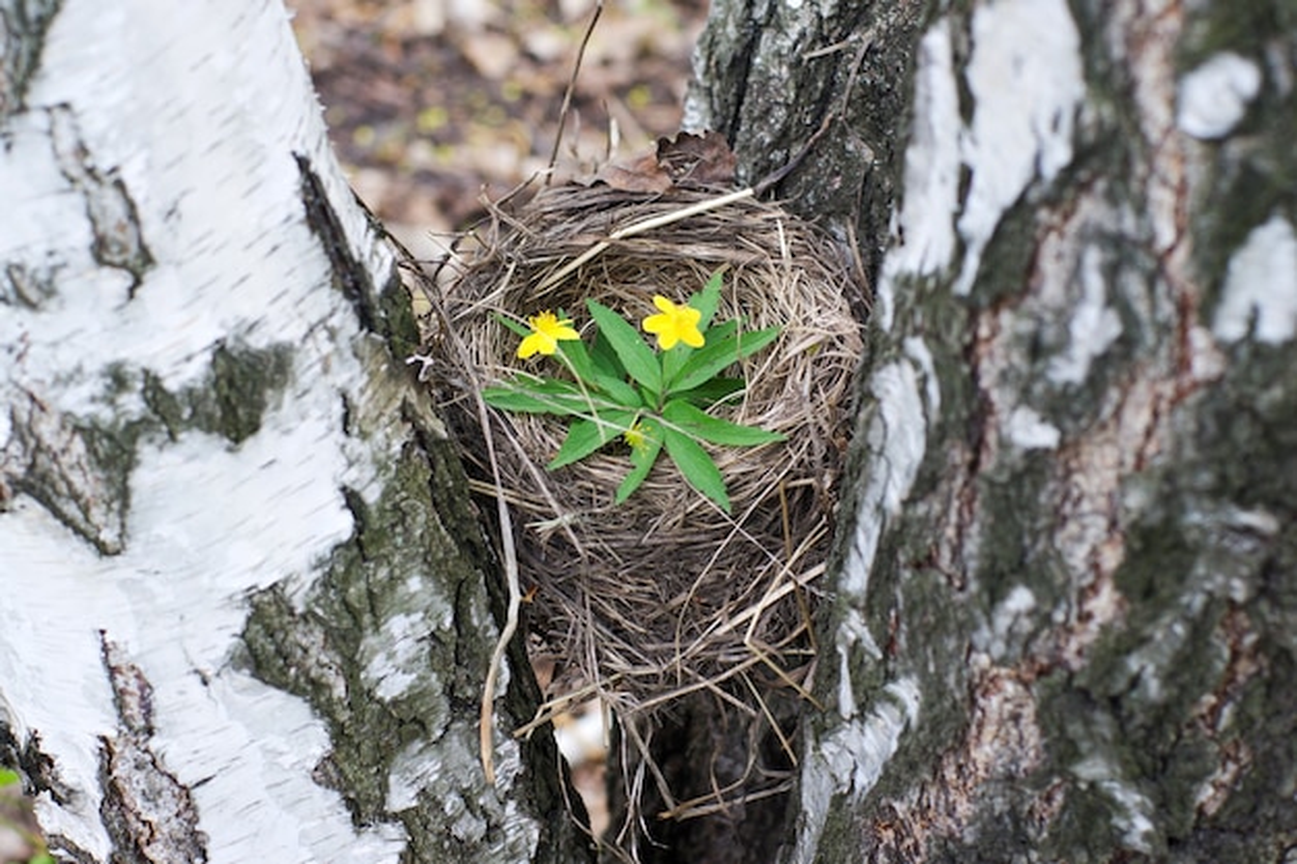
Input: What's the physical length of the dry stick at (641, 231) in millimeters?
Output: 78 millimeters
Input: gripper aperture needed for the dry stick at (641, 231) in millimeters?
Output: 4 millimeters
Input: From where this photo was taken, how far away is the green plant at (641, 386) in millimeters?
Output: 600 millimeters
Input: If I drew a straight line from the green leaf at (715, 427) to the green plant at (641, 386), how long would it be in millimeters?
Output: 42 millimeters
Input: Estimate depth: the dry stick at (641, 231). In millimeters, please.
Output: 614 millimeters
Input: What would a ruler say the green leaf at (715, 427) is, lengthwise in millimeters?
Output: 39 millimeters
